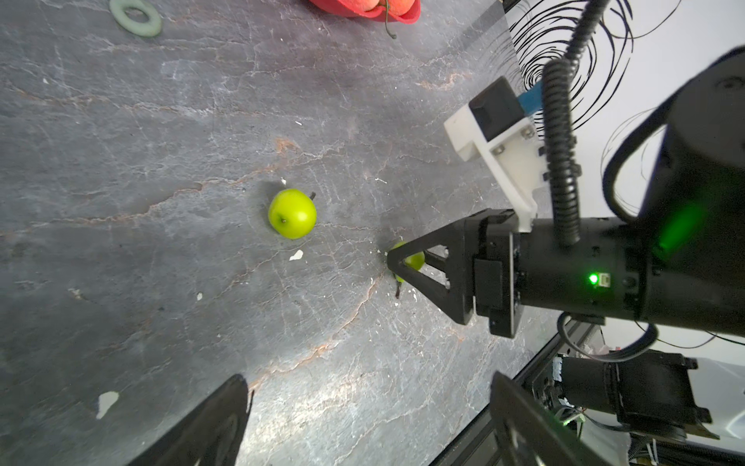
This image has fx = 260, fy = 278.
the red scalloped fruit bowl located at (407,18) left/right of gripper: right
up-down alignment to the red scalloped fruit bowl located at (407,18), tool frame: 0.154 m up
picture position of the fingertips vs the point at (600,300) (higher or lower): lower
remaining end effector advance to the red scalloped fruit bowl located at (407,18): 0.269 m
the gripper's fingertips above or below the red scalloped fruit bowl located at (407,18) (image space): below
